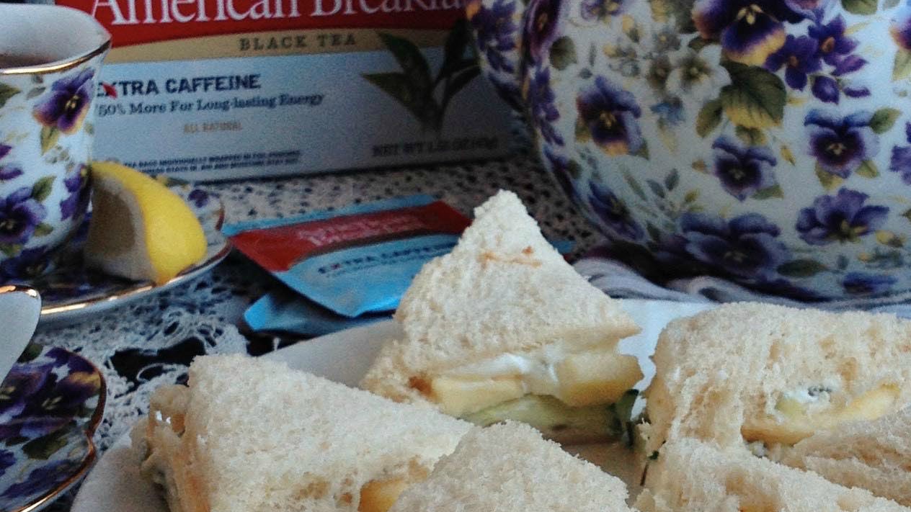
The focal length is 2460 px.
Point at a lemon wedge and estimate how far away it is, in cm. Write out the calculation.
Pixel: (140, 225)
Edge pixels: (91, 178), (184, 269)
Size in pixels = √((184 − 91)² + (269 − 178)²) = 130 px
True size ≈ 3.7 cm
Distance from the camera = focal length × true size / size in pixels = 2460 × 3.7 / 130 = 70.0 cm
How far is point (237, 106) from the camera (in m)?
0.790
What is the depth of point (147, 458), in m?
0.576
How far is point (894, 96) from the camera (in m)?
0.644
